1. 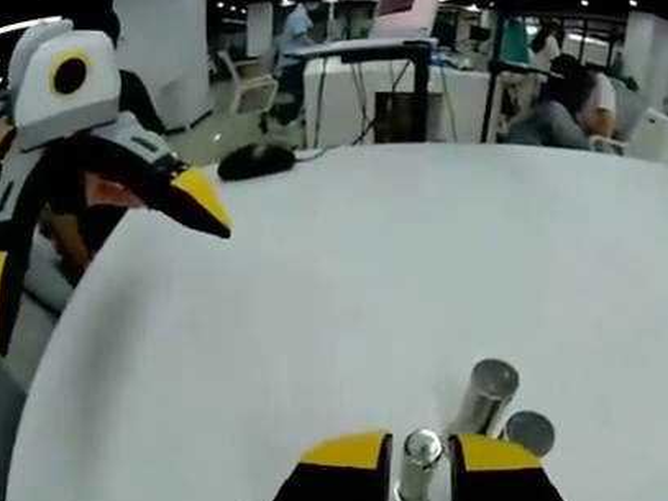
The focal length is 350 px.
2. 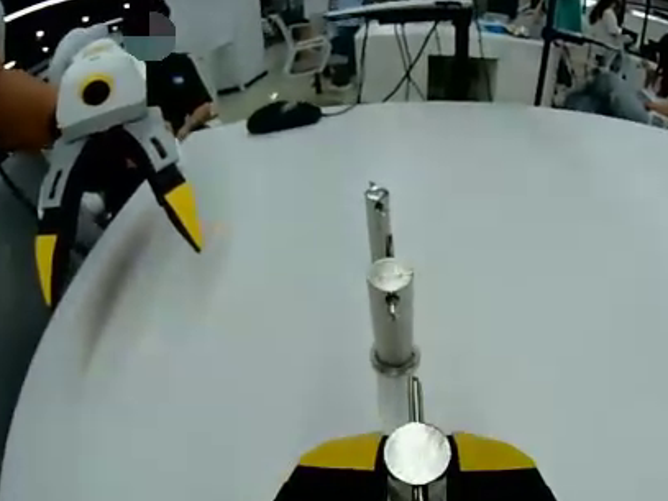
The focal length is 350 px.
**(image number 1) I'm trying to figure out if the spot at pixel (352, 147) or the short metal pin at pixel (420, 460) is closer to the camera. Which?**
The short metal pin at pixel (420, 460)

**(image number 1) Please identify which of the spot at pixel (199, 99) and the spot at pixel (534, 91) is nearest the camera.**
The spot at pixel (534, 91)

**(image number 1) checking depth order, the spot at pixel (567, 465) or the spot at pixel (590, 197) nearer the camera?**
The spot at pixel (567, 465)

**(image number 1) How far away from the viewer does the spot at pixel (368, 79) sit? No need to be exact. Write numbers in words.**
One thousand seven hundred fifty-four millimetres

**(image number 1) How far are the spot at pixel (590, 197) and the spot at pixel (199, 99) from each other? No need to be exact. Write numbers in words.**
Four thousand six hundred fifteen millimetres

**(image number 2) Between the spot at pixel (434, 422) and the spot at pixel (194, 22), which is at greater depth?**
The spot at pixel (194, 22)

